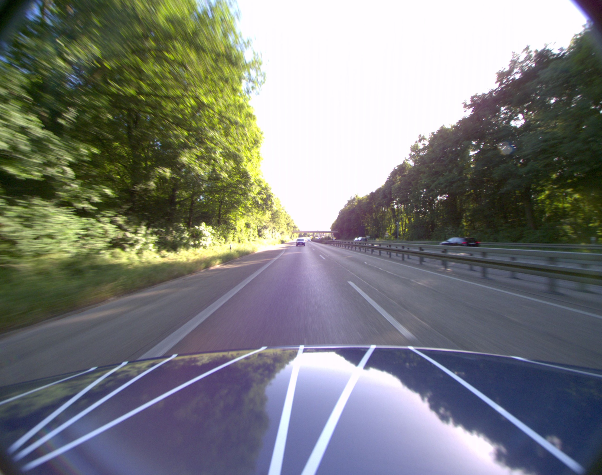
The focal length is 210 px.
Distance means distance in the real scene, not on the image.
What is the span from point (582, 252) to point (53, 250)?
30774mm

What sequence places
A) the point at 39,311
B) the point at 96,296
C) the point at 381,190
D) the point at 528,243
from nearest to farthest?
the point at 39,311 → the point at 96,296 → the point at 528,243 → the point at 381,190

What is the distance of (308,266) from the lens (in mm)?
12433

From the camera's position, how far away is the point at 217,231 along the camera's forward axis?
23.7 meters

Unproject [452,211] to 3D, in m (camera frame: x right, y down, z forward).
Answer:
(23.92, -4.46, 33.71)

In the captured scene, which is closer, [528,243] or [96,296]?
[96,296]

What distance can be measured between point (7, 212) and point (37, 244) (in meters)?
1.80

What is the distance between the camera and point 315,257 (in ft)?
58.6

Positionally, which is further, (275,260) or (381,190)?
(381,190)

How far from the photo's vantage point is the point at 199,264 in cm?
1165

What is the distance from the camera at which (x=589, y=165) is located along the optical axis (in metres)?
15.1

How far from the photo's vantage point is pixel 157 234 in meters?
14.6

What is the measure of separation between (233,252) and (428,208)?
37.6m

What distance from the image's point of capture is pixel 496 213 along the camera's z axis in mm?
26551

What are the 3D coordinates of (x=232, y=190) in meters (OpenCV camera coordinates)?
(-6.36, -4.47, 19.27)

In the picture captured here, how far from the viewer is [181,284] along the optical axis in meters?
8.41

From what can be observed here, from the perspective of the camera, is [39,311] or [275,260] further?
[275,260]

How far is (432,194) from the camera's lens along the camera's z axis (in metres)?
35.2

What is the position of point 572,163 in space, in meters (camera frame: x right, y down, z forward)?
(20.62, -5.85, 16.13)

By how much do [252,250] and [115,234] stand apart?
530 inches

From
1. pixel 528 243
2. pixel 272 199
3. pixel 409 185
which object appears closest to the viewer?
pixel 272 199

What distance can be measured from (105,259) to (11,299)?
5.63m

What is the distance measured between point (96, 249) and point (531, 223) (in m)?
37.7
